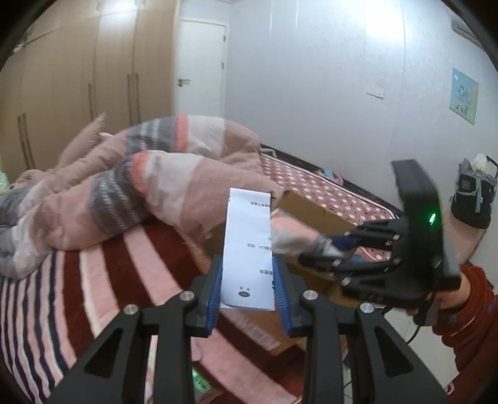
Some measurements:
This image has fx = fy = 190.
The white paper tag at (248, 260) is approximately 1.2 in in width.
